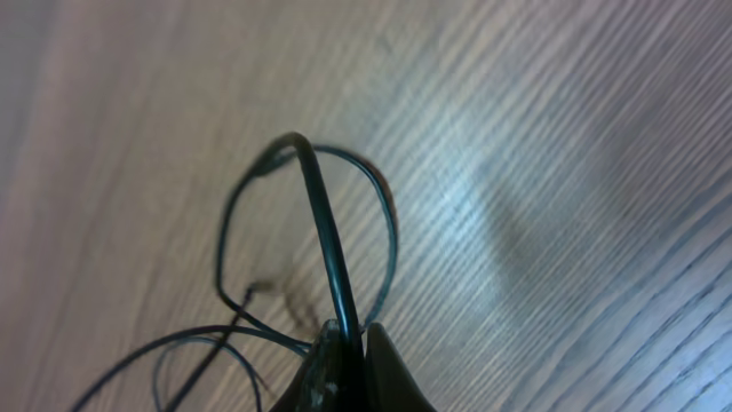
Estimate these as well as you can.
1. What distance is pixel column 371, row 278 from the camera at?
0.25m.
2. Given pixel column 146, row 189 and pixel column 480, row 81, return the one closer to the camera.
Pixel column 480, row 81.
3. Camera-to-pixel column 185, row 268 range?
0.33m.
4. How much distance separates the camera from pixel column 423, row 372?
0.24m.
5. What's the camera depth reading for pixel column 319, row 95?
0.26m.
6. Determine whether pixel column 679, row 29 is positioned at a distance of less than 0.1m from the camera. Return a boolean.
False
